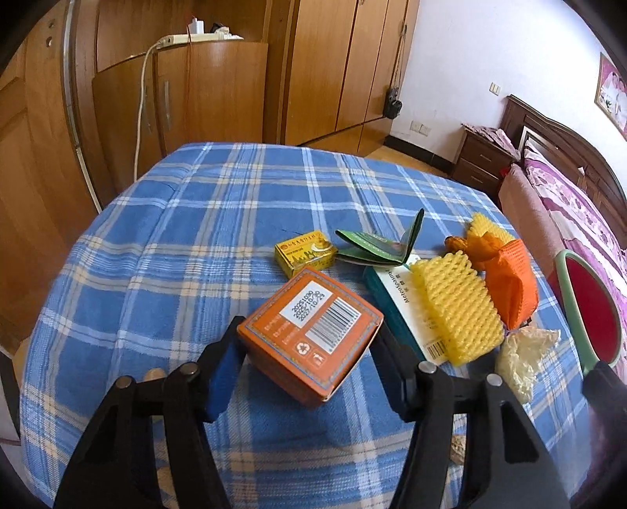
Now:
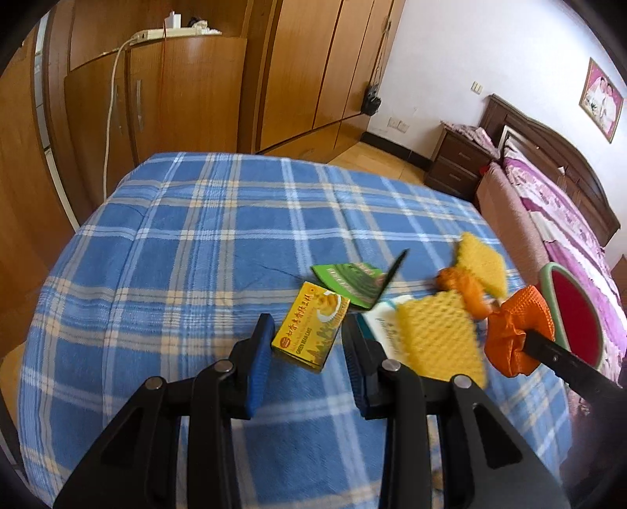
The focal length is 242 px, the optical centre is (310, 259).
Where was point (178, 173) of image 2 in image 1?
[207, 158]
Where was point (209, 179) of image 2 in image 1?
[235, 163]
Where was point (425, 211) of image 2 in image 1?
[438, 195]
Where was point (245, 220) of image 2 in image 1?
[267, 194]
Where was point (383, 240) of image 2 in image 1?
[394, 214]
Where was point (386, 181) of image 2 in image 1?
[401, 168]
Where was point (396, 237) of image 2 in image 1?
[407, 214]
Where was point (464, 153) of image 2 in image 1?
[485, 155]
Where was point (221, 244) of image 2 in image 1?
[244, 211]
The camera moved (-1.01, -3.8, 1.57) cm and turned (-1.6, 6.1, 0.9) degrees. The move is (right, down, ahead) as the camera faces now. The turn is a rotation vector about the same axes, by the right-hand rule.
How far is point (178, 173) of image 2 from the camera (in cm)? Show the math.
Same point in image 1: (207, 158)
Lens distortion: too large to triangulate
Depth by eye ≈ 25.7 cm
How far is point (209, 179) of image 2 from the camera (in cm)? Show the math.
Same point in image 1: (235, 163)
Lens distortion: too large to triangulate
Depth by eye ≈ 25.8 cm
